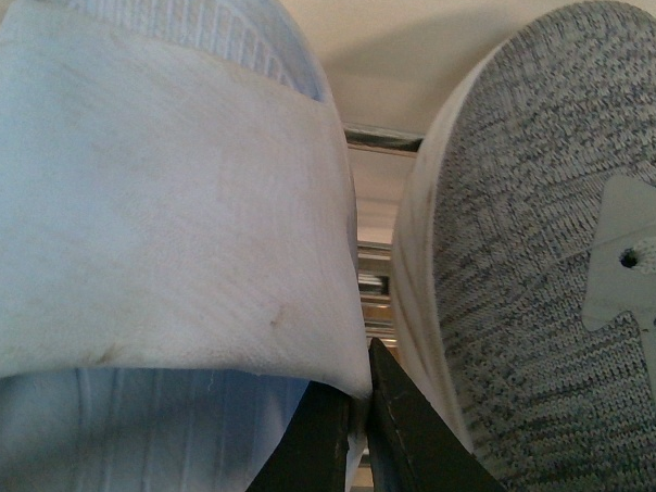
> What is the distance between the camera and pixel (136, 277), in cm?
6.2 cm.
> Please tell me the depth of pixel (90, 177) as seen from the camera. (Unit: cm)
6.7 cm.
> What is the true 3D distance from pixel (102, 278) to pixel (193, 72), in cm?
4.2 cm.
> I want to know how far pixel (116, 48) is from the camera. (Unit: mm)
78 mm.
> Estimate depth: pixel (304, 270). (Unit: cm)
7.5 cm.
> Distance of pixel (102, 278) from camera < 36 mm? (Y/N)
N.
